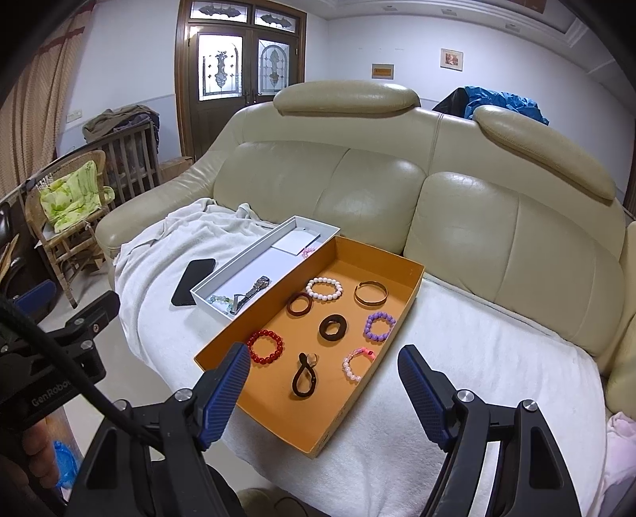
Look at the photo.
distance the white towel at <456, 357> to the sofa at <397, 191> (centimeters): 41
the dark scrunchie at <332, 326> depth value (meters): 0.39
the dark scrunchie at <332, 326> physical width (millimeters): 43
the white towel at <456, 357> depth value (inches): 14
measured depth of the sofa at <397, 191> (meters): 0.56
